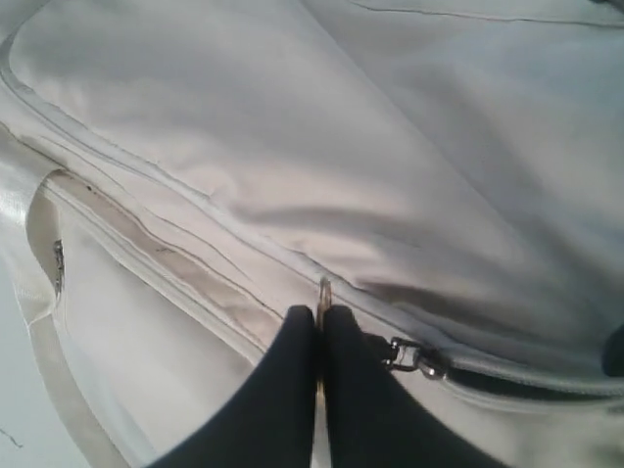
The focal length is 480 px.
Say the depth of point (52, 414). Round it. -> approximately 15 in
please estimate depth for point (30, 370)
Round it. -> approximately 16 in
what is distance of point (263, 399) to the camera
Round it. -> approximately 3 in
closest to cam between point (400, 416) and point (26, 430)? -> point (400, 416)
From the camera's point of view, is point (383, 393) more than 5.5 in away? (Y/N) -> N
